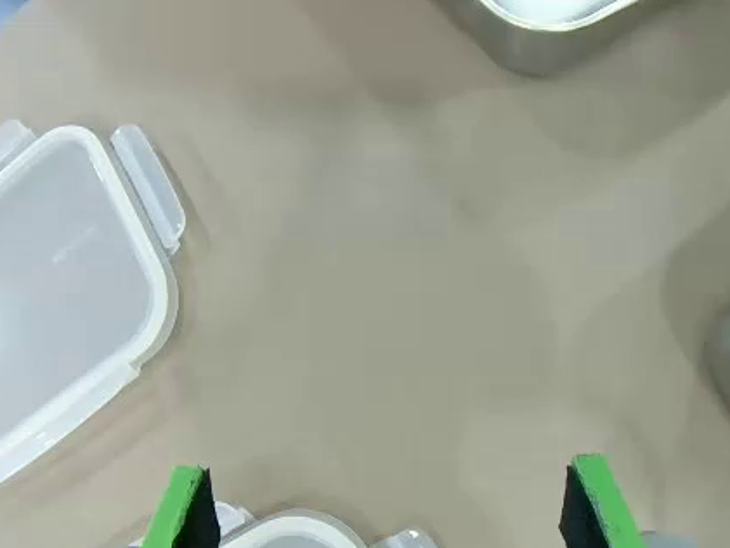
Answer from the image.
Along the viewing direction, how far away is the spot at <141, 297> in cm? 26.5
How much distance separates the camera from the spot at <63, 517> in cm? 26.2
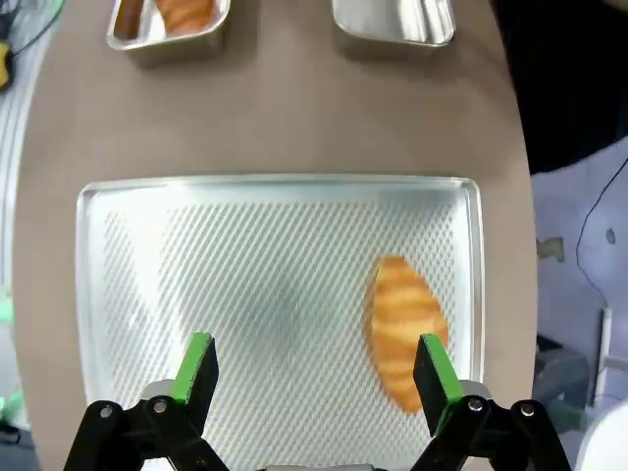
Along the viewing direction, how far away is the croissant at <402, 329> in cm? 28.3
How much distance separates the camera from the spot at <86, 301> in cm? 30.3
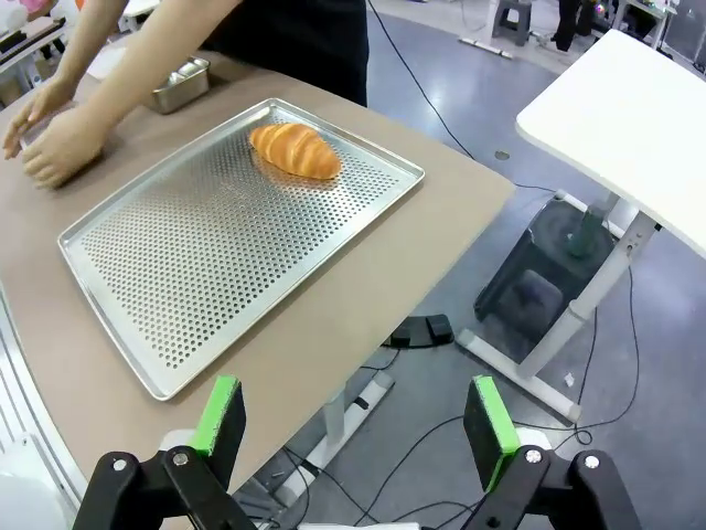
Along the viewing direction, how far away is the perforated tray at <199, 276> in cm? 41.1
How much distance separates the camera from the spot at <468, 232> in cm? 45.4
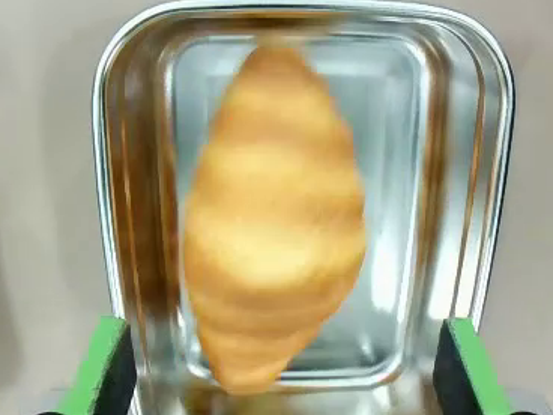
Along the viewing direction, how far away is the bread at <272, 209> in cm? 17.1
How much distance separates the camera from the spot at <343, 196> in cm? 17.9
